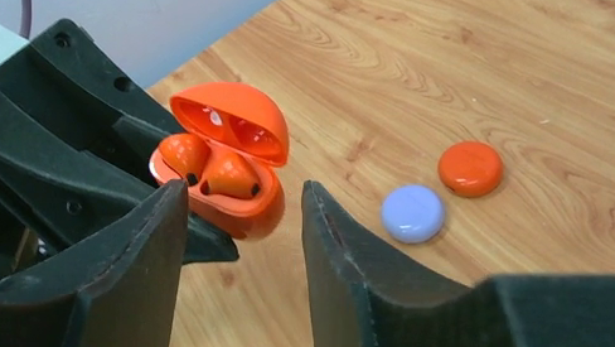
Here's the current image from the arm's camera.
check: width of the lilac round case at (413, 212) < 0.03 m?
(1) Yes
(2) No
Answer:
2
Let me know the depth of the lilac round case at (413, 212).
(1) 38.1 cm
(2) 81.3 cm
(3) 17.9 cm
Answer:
1
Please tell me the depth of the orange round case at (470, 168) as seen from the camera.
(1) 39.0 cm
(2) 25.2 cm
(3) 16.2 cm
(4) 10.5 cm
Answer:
1
